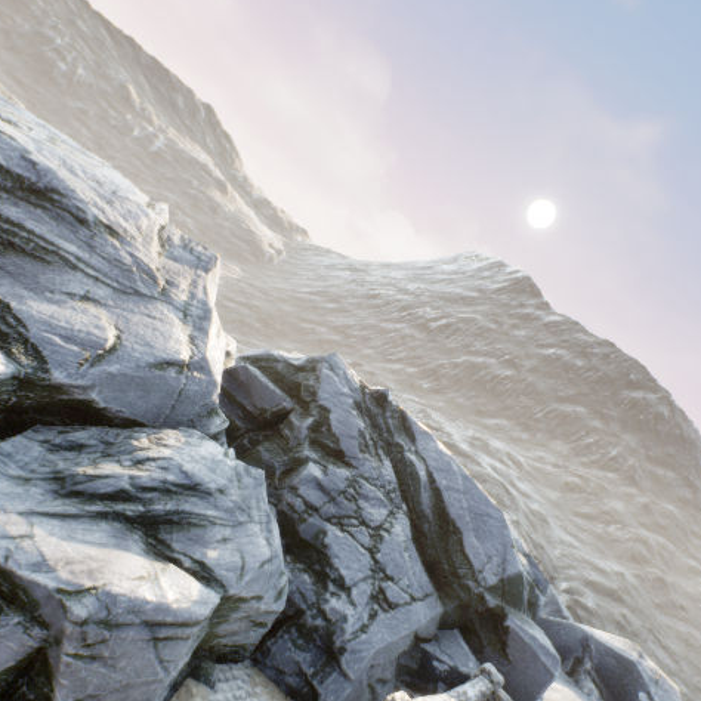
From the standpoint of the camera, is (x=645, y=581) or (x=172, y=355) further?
(x=645, y=581)

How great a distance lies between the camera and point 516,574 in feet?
57.0

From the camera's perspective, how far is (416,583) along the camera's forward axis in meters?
14.4

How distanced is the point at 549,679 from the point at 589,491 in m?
56.2

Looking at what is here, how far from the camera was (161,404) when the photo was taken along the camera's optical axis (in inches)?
516

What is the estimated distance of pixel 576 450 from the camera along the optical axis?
248ft

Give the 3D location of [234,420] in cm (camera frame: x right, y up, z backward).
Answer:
(-442, -282, -1845)

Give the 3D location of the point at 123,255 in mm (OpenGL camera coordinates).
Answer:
(-6883, 2817, -15235)

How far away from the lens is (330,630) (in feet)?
40.4

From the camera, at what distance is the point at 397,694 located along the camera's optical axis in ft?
29.8

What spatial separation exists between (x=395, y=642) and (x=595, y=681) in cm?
1246

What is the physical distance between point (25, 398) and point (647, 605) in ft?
178

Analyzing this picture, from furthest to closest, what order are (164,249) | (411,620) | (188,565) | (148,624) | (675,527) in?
(675,527)
(164,249)
(411,620)
(188,565)
(148,624)

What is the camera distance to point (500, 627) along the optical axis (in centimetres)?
1554

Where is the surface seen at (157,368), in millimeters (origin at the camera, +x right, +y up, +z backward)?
(-5067, -572, -12908)

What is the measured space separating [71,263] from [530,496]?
168ft

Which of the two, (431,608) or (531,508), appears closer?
(431,608)

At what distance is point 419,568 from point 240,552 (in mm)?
6694

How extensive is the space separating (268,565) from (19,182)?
1235 centimetres

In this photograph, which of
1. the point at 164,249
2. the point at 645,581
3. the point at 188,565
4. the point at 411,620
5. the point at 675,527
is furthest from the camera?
the point at 675,527

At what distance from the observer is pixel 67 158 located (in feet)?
54.6

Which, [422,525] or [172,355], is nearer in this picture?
[172,355]

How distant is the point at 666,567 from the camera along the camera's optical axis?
5377 centimetres
